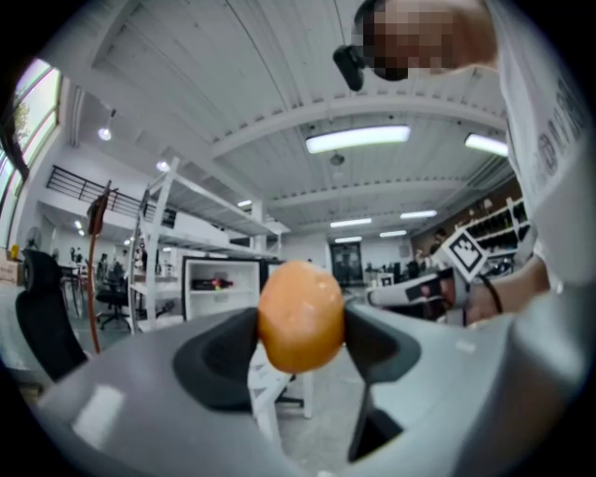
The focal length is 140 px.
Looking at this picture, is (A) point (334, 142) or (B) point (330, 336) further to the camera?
(A) point (334, 142)

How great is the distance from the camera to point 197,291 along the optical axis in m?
0.605

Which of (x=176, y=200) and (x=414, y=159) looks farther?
(x=414, y=159)

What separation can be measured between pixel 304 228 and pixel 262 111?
3.948 m

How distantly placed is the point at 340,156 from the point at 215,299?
1.930 meters

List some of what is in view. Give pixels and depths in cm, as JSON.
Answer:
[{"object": "orange", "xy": [300, 316], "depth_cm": 7.4}]

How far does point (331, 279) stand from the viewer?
0.095 m

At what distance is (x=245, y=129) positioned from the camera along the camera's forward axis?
1.415m

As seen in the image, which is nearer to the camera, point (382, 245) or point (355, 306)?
point (355, 306)

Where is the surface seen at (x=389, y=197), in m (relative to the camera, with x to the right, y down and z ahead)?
(2.399, -1.079, 3.268)

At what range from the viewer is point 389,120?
1278mm

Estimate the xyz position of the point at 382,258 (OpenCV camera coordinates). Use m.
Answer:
(3.312, 0.829, 5.088)

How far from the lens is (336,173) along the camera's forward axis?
80.64 inches

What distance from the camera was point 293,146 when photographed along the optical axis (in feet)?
5.997

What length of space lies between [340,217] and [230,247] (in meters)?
4.000

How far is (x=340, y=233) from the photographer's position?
521.8cm

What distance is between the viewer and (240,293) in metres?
0.863

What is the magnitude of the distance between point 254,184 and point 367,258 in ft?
15.779
